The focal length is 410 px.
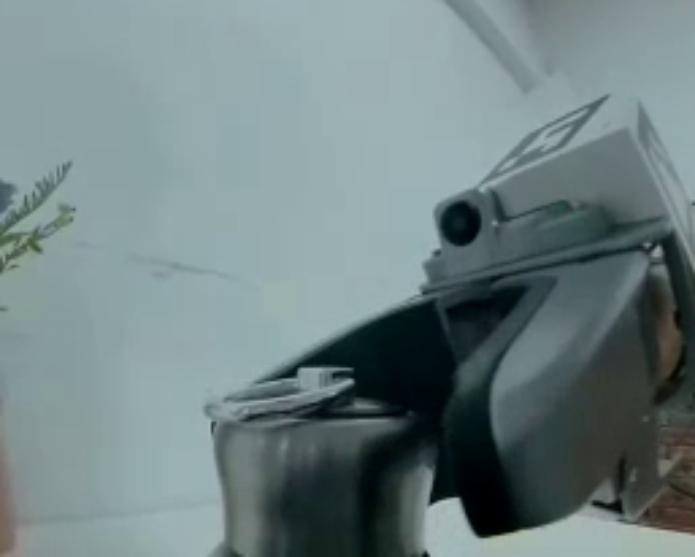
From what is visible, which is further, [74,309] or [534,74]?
[534,74]

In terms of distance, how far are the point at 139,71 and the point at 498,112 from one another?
1156 millimetres

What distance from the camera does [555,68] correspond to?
68.85 inches

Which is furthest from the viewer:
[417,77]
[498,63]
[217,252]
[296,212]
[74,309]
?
[498,63]

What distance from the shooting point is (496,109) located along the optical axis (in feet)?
4.331

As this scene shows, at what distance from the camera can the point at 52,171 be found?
39.1cm

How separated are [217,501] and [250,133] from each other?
50.6cm

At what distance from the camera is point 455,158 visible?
3.354 feet

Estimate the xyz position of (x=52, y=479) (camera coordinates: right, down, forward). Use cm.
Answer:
(-29.5, 18.4, 30.9)

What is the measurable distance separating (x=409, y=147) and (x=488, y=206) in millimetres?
774

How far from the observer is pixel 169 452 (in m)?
0.402

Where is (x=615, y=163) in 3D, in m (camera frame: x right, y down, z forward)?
(0.083, -0.040, 0.122)

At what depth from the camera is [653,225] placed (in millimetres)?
111

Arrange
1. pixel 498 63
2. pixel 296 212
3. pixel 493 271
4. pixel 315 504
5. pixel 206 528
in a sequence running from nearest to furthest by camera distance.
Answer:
pixel 315 504 → pixel 493 271 → pixel 206 528 → pixel 296 212 → pixel 498 63

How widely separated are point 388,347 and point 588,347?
8.9 centimetres

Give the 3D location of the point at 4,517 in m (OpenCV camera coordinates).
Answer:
(-0.285, 0.178, 0.227)

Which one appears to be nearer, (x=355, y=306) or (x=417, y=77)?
(x=355, y=306)

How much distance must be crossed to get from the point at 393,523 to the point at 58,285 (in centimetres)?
42.6

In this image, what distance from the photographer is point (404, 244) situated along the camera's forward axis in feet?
2.603

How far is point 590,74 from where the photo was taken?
1629mm

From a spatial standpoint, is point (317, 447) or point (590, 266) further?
point (590, 266)

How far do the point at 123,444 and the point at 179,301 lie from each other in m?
0.178

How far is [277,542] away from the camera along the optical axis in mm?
73
